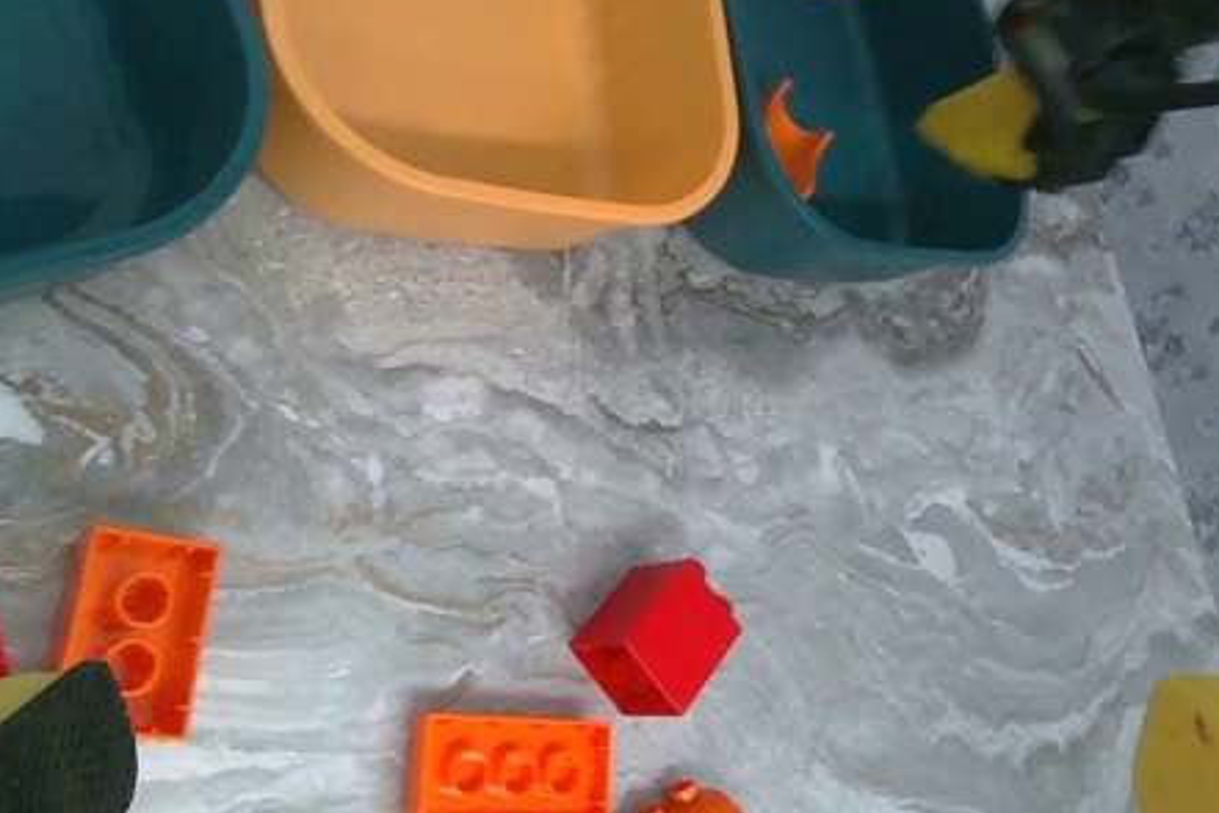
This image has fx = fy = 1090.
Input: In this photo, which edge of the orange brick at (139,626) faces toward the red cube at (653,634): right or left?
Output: right
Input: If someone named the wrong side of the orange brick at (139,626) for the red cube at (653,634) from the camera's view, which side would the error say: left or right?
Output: left
